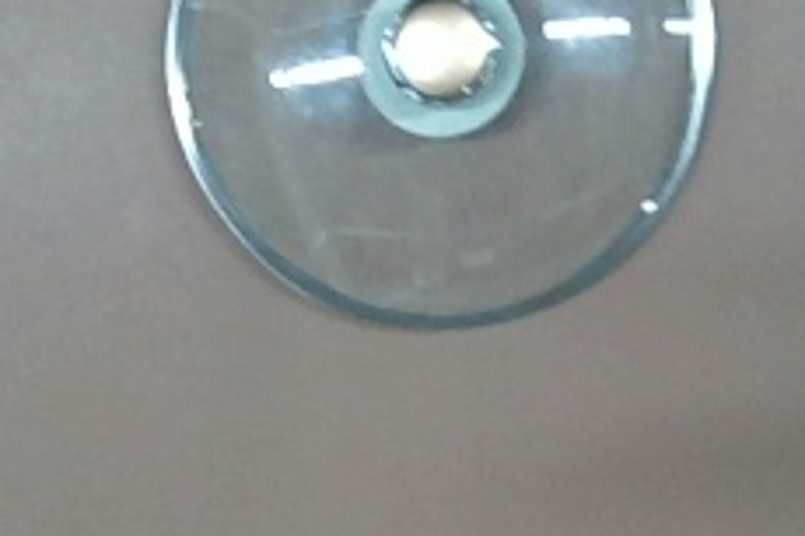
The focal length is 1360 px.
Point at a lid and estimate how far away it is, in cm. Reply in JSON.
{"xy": [442, 5], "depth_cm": 59.1}
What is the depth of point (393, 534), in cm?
64.3
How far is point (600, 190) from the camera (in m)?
0.615
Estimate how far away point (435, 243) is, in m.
0.619
